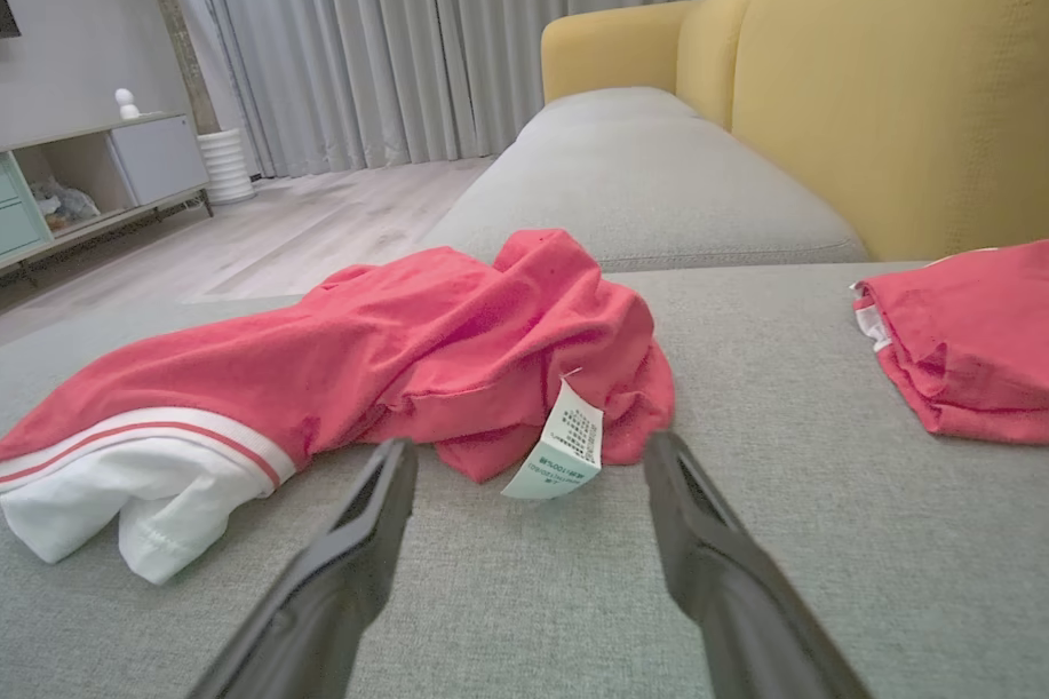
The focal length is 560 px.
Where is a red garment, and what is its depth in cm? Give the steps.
Pixel: (422, 352)
Endpoints: (29, 414), (652, 338)
Apparent span = sqrt((652 - 29)**2 + (414 - 338)**2) = 628 px
True span ~ 30.1 cm
Depth = focal length * true span / apparent span = 560 * 30.1 / 628 = 26.8 cm
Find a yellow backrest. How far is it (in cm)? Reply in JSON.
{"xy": [996, 95], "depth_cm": 47.7}
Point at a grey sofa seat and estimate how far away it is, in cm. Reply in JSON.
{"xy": [712, 217], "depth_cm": 65.5}
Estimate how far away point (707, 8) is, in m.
1.79
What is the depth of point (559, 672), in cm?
17.9
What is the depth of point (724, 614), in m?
0.07
